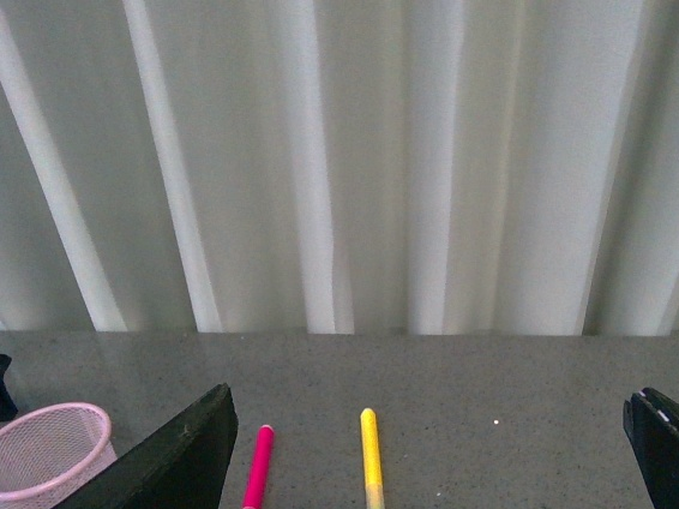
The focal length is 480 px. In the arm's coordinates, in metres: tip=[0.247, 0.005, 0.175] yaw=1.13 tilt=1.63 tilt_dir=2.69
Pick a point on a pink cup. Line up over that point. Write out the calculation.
Pink cup: pixel (48, 462)
Going straight down, the gripper lands: below the picture
Error right in the picture ≈ -0.282 m
Error up in the picture ≈ 0.197 m
Picture right, in the arm's axes = (cos(yaw), sin(yaw)) = (cos(1.13), sin(1.13)) = (0.427, 0.904)
Picture up, in the arm's axes = (-sin(yaw), cos(yaw)) = (-0.904, 0.427)
Move = error right * picture right + error up * picture up = -0.282 * (0.427, 0.904) + 0.197 * (-0.904, 0.427) = (-0.299, -0.171) m
Target = tip + move = (0.247, 0.005) + (-0.299, -0.171) = (-0.052, -0.166) m
Distance to move = sqrt((-0.299)^2 + (-0.171)^2) = 0.344 m
Lined up before the move (within 0.02 m)? 0.344 >= 0.02, so no
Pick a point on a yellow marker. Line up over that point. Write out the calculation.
Yellow marker: pixel (373, 467)
Going straight down, the gripper lands: below the picture
Error right in the picture ≈ -0.025 m
Error up in the picture ≈ 0.237 m
Picture right, in the arm's axes = (cos(yaw), sin(yaw)) = (cos(1.13), sin(1.13)) = (0.427, 0.904)
Picture up, in the arm's axes = (-sin(yaw), cos(yaw)) = (-0.904, 0.427)
Move = error right * picture right + error up * picture up = -0.025 * (0.427, 0.904) + 0.237 * (-0.904, 0.427) = (-0.225, 0.079) m
Target = tip + move = (0.247, 0.005) + (-0.225, 0.079) = (0.022, 0.084) m
Distance to move = sqrt((-0.225)^2 + 0.079^2) = 0.238 m
Lined up before the move (within 0.02 m)? 0.238 >= 0.02, so no
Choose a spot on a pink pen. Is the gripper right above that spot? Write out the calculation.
Pink pen: pixel (251, 485)
Going straight down, the gripper lands: below the picture
Error right in the picture ≈ -0.131 m
Error up in the picture ≈ 0.218 m
Picture right, in the arm's axes = (cos(yaw), sin(yaw)) = (cos(1.13), sin(1.13)) = (0.427, 0.904)
Picture up, in the arm's axes = (-sin(yaw), cos(yaw)) = (-0.904, 0.427)
Move = error right * picture right + error up * picture up = -0.131 * (0.427, 0.904) + 0.218 * (-0.904, 0.427) = (-0.253, -0.025) m
Target = tip + move = (0.247, 0.005) + (-0.253, -0.025) = (-0.006, -0.020) m
Distance to move = sqrt((-0.253)^2 + (-0.025)^2) = 0.254 m
Lined up (within 0.02 m)? 0.254 >= 0.02, so no
